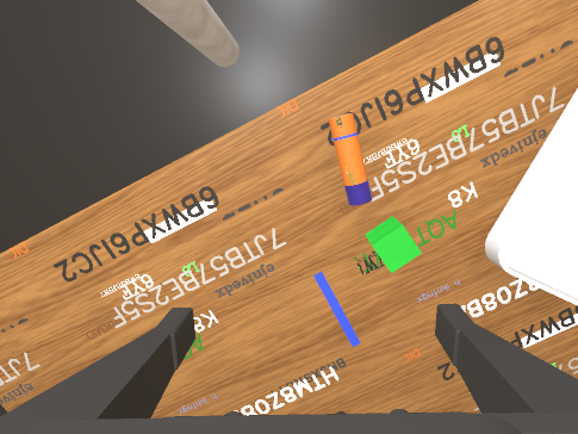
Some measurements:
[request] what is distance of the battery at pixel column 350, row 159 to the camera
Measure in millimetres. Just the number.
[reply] 218
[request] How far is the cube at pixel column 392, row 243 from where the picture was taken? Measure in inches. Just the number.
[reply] 8.8
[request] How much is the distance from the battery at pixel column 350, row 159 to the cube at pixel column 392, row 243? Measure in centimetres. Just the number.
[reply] 6.9
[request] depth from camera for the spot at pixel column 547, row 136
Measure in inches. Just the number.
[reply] 8.8
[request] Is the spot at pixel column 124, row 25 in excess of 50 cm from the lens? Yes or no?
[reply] Yes.
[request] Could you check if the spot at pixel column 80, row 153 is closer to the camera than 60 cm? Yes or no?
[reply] No.
